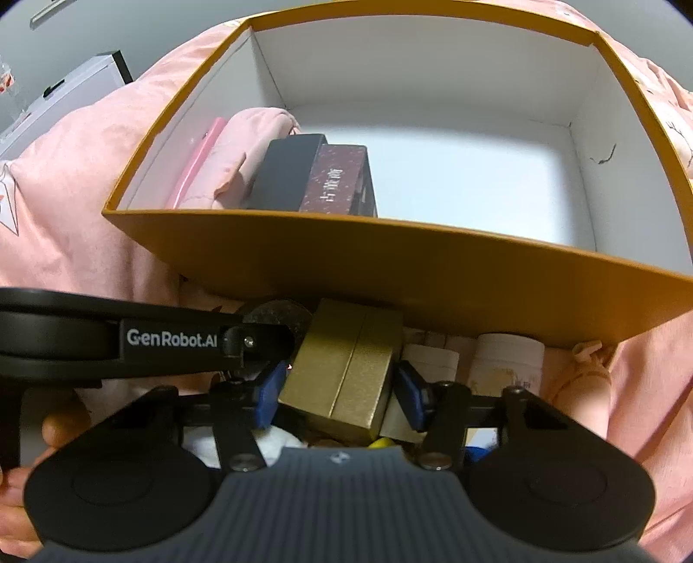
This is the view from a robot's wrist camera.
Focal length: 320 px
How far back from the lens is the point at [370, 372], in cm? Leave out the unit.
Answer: 13.3
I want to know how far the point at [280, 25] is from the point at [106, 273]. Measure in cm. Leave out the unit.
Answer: 24.0
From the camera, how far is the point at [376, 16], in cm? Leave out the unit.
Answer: 18.5
